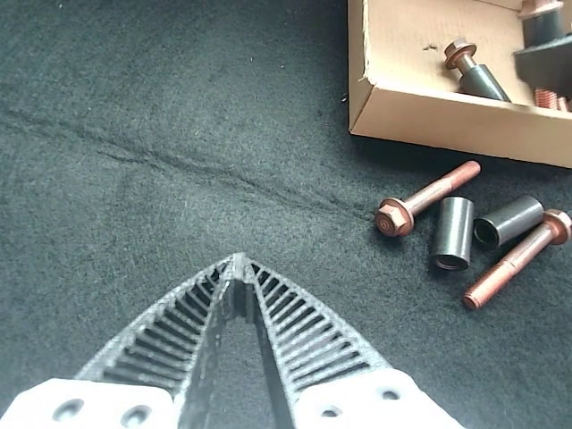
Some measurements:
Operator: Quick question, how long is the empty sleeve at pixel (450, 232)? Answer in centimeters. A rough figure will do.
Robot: Around 4 centimeters.
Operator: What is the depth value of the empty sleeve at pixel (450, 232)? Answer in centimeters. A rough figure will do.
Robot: Around 21 centimeters.
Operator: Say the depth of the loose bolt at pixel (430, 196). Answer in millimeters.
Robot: Around 219 millimeters.
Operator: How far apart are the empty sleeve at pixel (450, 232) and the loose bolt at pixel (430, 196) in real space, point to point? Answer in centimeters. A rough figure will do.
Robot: Around 2 centimeters.
